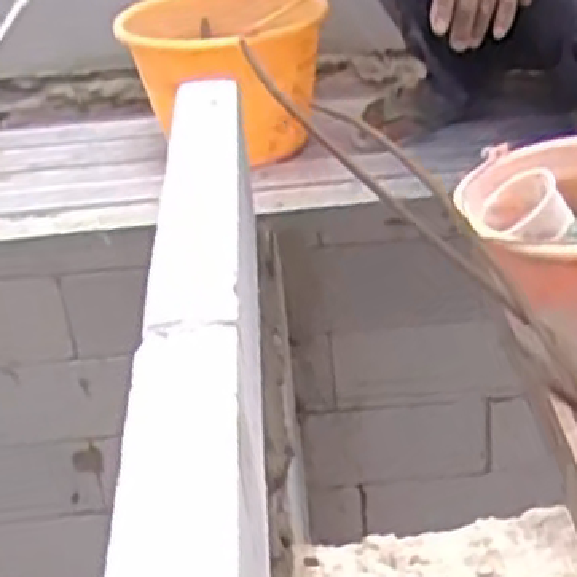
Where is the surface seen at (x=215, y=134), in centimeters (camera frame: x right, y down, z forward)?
(-8.6, -18.5, 136.4)

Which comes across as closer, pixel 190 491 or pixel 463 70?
pixel 190 491

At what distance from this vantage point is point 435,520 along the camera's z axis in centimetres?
275.7

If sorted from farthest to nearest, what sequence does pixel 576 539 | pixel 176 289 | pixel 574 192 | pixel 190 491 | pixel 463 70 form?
pixel 463 70
pixel 176 289
pixel 574 192
pixel 576 539
pixel 190 491

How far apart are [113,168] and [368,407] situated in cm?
102.8

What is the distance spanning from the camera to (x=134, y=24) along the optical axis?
5.558ft

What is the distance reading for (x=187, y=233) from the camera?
134.3 cm

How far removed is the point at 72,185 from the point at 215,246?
0.473 metres

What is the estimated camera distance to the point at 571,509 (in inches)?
38.15

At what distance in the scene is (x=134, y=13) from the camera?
1723 mm

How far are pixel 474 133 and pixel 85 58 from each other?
0.868 m

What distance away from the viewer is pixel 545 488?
9.010 feet

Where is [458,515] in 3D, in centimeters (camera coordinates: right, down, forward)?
(42.0, 56.0, 278.2)

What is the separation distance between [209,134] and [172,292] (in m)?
0.197

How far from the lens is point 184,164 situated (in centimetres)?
136.6

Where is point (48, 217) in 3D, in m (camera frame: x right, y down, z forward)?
(-0.339, -0.103, 1.660)

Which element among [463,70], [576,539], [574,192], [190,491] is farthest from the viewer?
[463,70]

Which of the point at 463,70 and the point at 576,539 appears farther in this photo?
the point at 463,70

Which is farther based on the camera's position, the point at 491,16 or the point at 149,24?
the point at 149,24

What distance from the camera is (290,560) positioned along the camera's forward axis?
3.253ft

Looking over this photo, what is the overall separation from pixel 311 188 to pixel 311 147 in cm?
10.9

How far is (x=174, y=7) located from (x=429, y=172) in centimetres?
50.3

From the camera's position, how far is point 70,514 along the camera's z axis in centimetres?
273.2
